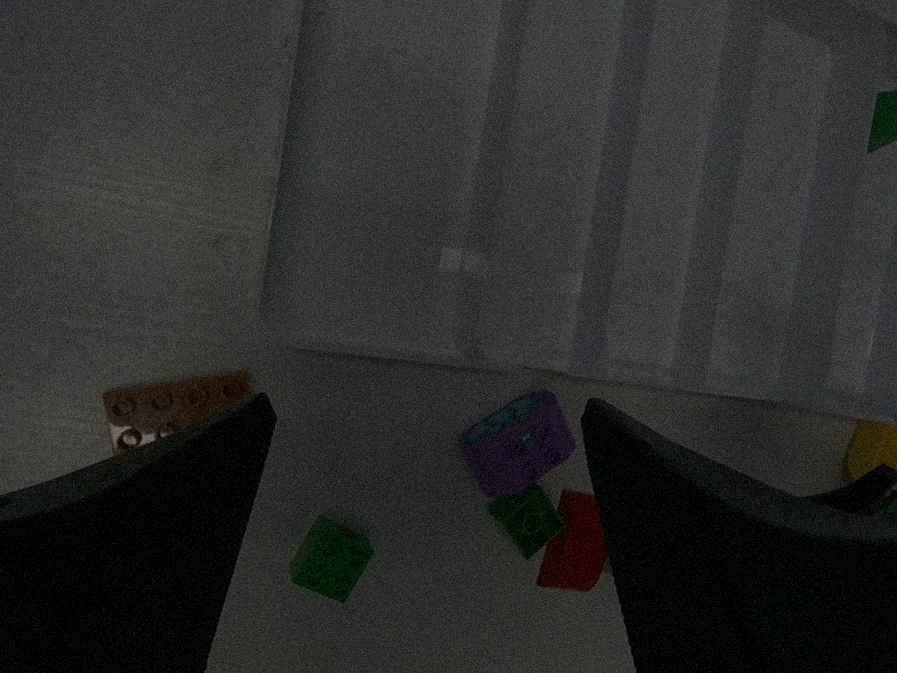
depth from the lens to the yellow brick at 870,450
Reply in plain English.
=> The estimated depth of the yellow brick at 870,450 from the camera is 425 millimeters.
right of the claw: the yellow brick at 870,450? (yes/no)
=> Yes
